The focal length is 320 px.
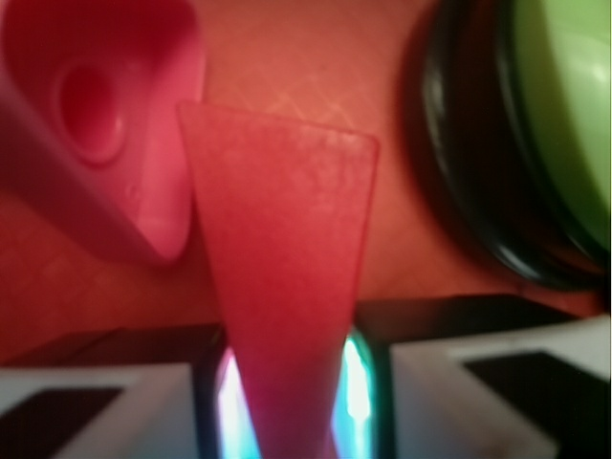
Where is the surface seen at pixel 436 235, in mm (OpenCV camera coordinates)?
(36, 0, 77)

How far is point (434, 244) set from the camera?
0.077 metres

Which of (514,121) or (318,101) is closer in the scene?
(514,121)

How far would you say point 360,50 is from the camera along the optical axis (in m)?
0.075

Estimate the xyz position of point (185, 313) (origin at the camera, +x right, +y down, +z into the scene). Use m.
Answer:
(-0.024, 0.018, 0.070)

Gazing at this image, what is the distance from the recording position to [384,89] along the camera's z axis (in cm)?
7.6

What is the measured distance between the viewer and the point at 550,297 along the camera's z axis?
8.0 centimetres

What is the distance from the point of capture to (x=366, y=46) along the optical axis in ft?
0.247

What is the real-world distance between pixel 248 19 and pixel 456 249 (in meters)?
0.075

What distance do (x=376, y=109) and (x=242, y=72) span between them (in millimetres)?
33

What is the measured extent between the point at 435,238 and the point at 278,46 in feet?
0.195

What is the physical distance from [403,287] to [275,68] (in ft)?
0.196

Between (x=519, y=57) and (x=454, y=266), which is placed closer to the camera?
(x=519, y=57)

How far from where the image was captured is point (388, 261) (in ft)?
0.248

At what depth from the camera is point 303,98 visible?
72 mm

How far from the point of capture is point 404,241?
7.6 cm

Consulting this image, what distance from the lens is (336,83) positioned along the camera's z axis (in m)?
0.074

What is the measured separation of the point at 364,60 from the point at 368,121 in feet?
0.050

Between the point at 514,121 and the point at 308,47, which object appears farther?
the point at 308,47

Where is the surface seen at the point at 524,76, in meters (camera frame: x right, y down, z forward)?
(0.038, -0.026, 0.047)

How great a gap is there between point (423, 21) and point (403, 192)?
4.7 centimetres
